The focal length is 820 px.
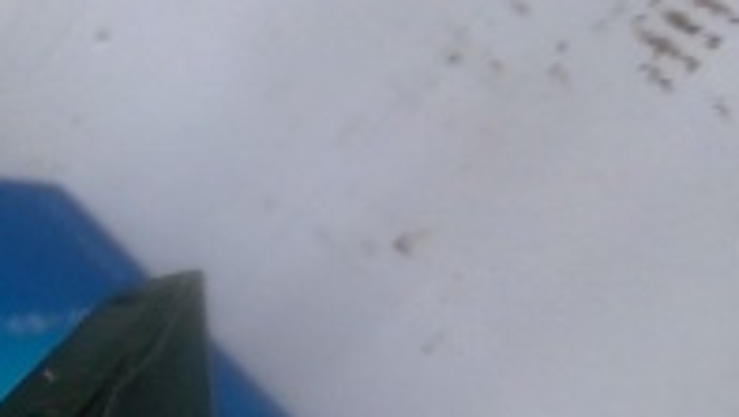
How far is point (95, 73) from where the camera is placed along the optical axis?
356 millimetres

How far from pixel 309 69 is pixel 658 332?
6.82 inches

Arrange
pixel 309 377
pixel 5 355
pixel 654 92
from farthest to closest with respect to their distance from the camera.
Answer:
1. pixel 309 377
2. pixel 654 92
3. pixel 5 355

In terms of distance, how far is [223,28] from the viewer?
1.130ft

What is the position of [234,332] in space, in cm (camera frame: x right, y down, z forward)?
(-5.6, 5.2, 34.3)

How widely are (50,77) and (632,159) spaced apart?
24.5 centimetres

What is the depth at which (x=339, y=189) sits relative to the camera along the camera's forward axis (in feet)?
1.09

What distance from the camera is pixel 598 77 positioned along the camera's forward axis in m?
0.31

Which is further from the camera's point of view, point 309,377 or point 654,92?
point 309,377

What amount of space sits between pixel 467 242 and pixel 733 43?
0.410 ft

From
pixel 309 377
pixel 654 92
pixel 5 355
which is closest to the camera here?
pixel 5 355

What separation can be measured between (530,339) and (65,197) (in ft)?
0.67

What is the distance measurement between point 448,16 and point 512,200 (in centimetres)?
7.7

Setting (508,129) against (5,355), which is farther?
(508,129)

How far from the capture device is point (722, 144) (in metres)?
0.30

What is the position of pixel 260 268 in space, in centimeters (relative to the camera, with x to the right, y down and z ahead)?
(-4.5, 2.5, 34.0)

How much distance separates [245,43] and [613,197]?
161 millimetres

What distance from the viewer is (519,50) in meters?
0.32

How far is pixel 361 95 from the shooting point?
0.33 meters

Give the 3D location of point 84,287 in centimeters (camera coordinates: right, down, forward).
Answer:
(-10.4, 2.9, 30.1)

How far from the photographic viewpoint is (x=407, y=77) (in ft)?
1.08

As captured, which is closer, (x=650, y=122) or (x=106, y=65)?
(x=650, y=122)

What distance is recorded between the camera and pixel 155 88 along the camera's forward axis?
1.149 feet
